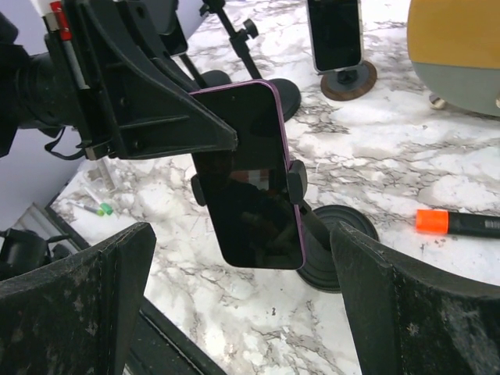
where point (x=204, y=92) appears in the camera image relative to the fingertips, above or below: above
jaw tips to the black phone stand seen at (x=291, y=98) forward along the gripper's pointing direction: 393 millimetres
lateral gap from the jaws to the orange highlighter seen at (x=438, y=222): 221 millimetres right
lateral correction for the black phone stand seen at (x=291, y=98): right
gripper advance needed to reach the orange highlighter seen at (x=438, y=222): 114 millimetres
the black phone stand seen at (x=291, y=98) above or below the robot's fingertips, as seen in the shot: above
